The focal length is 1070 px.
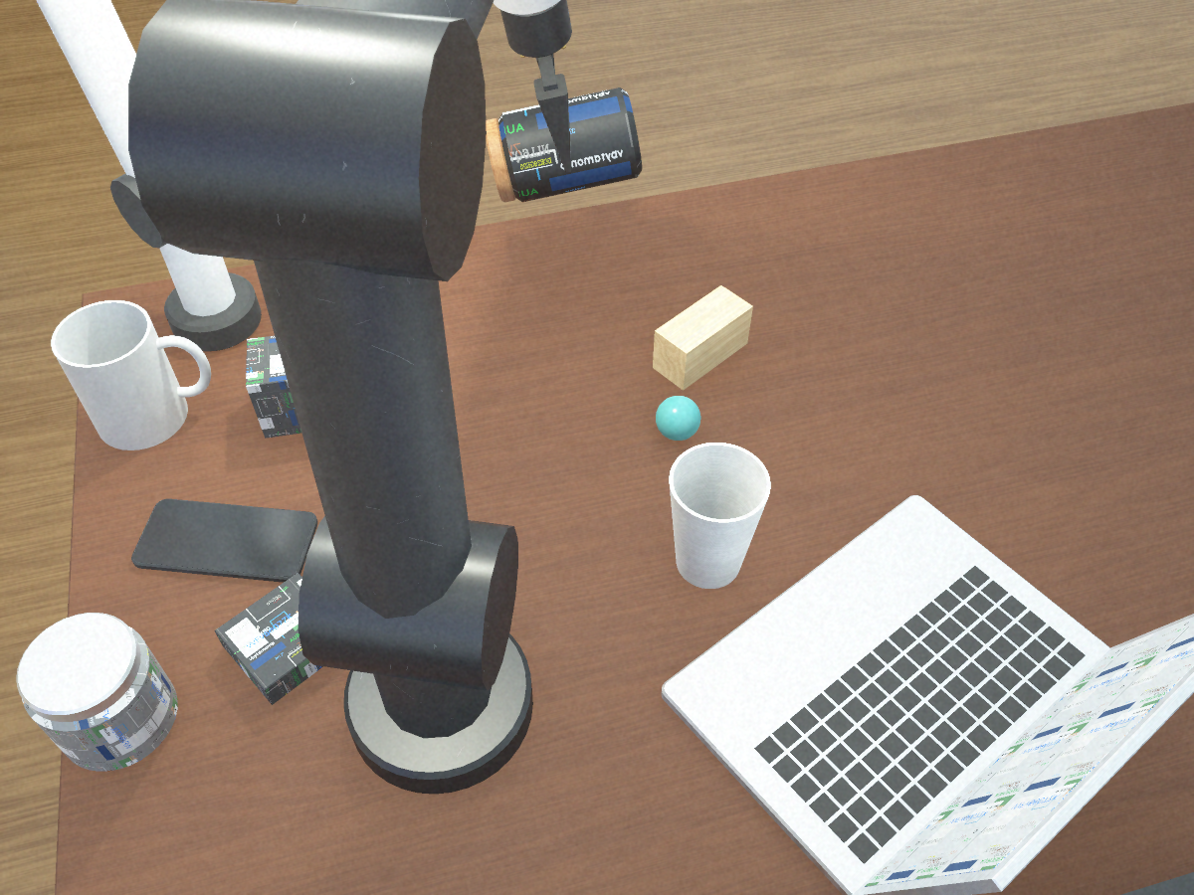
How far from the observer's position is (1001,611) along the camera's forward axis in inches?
35.05

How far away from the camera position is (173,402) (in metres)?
1.015

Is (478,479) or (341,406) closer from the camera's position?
(341,406)

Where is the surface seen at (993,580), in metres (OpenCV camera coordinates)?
(0.336, 0.113, 0.909)

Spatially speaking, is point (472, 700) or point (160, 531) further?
point (160, 531)

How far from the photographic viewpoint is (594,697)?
0.855 metres

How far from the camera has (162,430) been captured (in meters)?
1.015

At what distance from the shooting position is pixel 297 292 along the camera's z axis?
481 mm

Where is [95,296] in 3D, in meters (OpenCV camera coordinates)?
(-0.540, -0.162, 1.154)

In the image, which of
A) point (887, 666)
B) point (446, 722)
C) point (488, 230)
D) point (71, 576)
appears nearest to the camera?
point (446, 722)

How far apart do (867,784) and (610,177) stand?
24.21 inches

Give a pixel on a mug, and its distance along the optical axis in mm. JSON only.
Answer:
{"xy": [131, 383], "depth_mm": 959}

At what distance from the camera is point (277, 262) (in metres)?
0.472

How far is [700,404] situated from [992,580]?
0.315 metres

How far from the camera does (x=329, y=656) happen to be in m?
0.688

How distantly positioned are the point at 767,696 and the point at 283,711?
15.05 inches

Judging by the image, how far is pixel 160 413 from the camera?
3.289 ft

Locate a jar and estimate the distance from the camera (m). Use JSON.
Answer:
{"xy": [97, 691], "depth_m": 0.753}

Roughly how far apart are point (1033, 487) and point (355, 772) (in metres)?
0.646
